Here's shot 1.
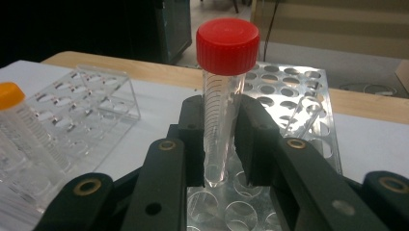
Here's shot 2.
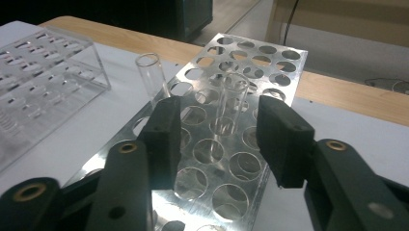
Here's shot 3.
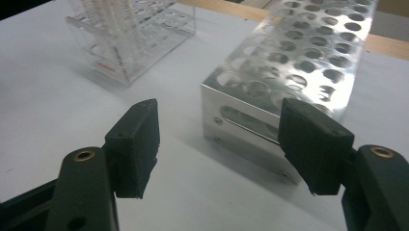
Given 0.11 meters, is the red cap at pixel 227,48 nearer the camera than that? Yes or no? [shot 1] yes
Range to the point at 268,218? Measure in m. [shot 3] 0.171 meters
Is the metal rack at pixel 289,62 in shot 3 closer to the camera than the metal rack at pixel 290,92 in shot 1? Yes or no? yes
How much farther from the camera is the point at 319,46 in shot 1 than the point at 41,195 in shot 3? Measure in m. 1.228 meters
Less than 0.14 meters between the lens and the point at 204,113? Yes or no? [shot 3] no
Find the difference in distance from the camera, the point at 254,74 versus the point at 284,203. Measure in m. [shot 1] 0.179 meters
